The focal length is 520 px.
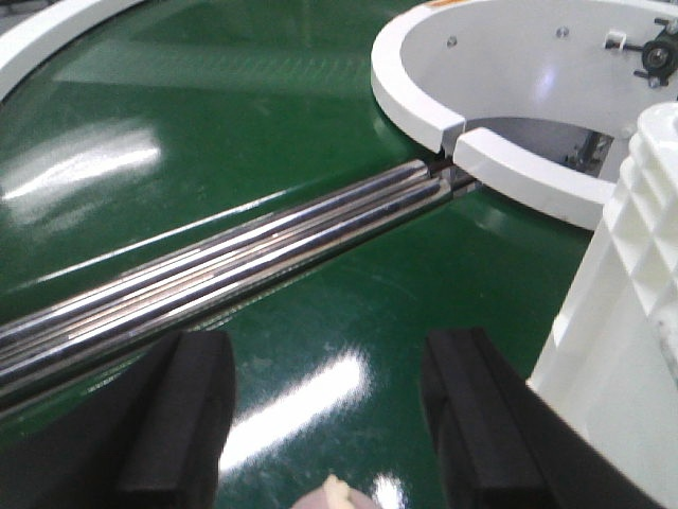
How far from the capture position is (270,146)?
2.079 ft

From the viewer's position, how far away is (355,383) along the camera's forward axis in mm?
386

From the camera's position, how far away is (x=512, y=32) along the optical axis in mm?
927

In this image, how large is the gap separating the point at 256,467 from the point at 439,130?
0.395 metres

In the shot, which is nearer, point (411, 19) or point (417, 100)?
point (417, 100)

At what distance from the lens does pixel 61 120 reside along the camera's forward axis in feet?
2.224

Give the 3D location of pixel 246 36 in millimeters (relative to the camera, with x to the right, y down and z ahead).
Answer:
(-133, -332, 889)

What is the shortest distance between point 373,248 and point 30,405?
30.3 centimetres

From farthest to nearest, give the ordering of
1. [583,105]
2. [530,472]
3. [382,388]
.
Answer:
[583,105]
[382,388]
[530,472]

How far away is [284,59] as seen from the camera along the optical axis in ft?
2.673

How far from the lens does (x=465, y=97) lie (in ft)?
3.204

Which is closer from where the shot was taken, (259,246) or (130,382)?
(130,382)

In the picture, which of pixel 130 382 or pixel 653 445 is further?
pixel 653 445

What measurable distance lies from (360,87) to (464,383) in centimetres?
68.8

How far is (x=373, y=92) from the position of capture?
2.384ft

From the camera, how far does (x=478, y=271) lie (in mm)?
468

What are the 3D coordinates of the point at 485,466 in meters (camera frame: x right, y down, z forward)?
(0.023, 0.034, 0.077)

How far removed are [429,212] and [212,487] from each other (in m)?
0.466

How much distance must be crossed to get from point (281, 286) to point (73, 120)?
40.5 centimetres

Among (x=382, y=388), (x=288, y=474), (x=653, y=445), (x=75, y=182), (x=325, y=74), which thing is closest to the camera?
(x=653, y=445)

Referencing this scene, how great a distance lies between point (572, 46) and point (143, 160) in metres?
0.764

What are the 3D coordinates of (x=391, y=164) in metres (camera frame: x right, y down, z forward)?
(0.077, -0.079, 0.606)

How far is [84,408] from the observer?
0.084 metres
